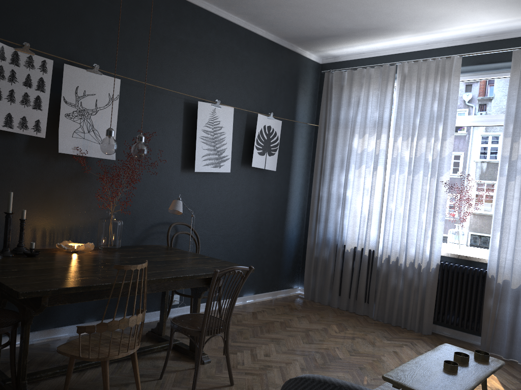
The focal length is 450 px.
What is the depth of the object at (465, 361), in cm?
221.6
